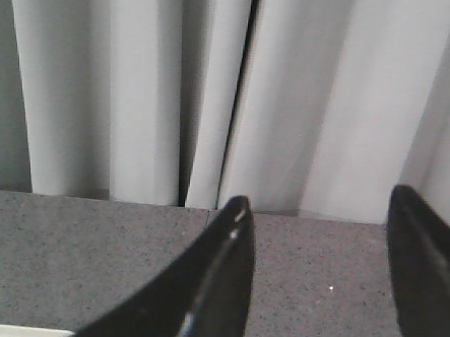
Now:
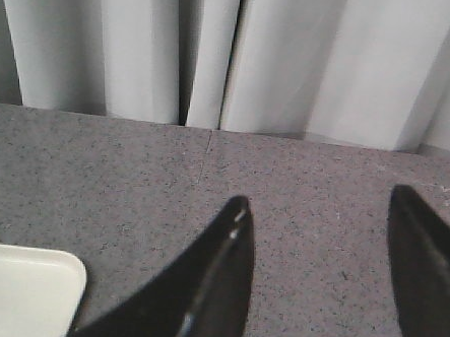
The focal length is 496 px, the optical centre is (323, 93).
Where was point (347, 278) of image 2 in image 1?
out of view
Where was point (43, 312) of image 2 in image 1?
out of view
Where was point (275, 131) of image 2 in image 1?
[270, 209]
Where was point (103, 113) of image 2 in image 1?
[107, 197]
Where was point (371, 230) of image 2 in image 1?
[363, 303]
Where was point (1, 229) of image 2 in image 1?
[10, 311]
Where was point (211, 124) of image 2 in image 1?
[209, 204]
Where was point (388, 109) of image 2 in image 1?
[375, 183]
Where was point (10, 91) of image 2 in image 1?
[21, 184]
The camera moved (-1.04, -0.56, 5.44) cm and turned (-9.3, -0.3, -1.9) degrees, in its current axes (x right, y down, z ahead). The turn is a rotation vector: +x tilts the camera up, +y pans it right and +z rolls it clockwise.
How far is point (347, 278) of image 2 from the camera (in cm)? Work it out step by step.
Same point in image 1: out of view, so can't triangulate
Depth ~ 51.7 cm
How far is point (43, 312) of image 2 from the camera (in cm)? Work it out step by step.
Same point in image 1: out of view, so can't triangulate
Depth ~ 43.3 cm
